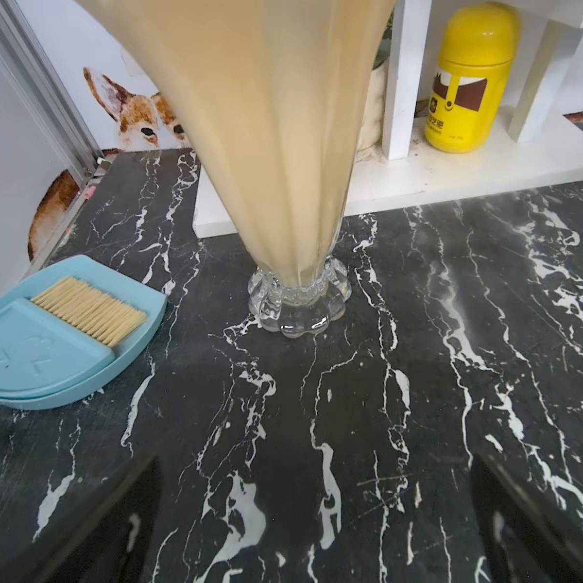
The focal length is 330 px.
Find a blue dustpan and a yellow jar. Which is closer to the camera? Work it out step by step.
Blue dustpan: pixel (25, 363), depth ≈ 24.1 cm
Yellow jar: pixel (482, 31), depth ≈ 29.9 cm
Comparison: 24.1 < 29.9
Closer to the camera: blue dustpan
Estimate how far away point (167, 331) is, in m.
0.277
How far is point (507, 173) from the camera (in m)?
0.358
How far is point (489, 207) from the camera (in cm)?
34.5
